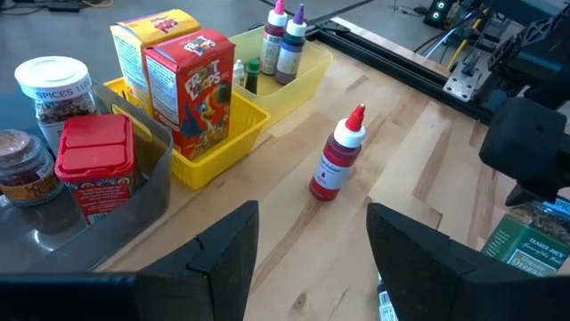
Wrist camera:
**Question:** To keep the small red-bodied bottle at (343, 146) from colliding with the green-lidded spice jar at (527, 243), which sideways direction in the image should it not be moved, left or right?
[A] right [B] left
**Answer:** A

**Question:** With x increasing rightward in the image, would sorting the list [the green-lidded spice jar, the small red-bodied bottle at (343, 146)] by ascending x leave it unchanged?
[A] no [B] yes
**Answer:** A

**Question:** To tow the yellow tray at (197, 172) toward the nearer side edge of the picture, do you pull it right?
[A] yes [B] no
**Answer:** B

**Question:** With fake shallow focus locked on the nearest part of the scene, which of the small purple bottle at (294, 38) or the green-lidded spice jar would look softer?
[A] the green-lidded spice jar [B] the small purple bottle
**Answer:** B

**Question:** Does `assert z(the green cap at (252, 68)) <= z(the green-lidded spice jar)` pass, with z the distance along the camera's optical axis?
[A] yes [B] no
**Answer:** B

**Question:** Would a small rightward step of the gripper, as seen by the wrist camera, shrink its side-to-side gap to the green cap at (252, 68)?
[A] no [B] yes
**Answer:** A

